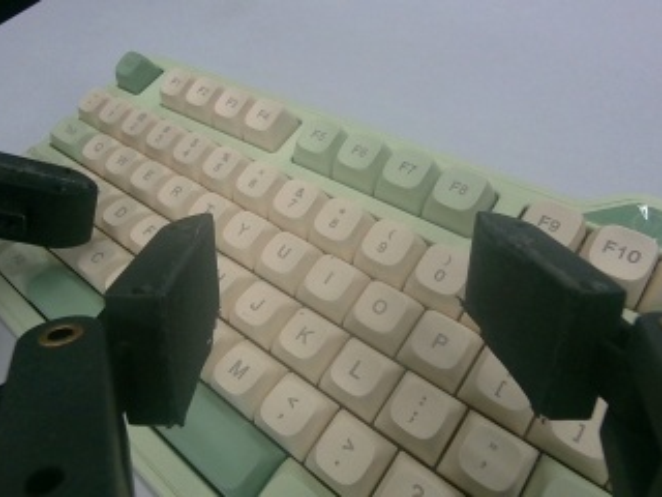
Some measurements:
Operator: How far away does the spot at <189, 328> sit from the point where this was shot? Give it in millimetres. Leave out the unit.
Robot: 78
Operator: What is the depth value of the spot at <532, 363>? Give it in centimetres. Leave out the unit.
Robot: 7.7
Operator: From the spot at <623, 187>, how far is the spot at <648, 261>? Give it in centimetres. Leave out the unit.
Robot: 7.6
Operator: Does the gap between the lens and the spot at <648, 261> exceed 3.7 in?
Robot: Yes.
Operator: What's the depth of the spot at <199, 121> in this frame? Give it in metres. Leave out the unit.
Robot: 0.202
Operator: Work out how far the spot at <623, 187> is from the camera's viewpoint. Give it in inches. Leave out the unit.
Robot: 7.2
